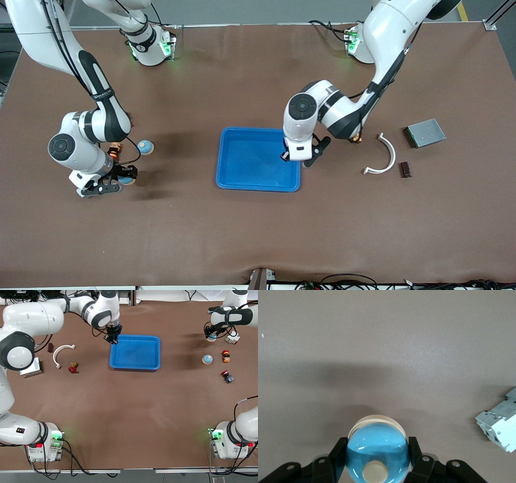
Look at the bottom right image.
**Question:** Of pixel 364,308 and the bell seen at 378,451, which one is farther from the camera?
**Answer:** Pixel 364,308.

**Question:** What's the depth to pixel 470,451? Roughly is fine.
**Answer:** 217 millimetres.

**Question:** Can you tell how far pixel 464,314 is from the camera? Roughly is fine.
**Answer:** 196 millimetres.

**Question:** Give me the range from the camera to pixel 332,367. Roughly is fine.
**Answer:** 203 millimetres.

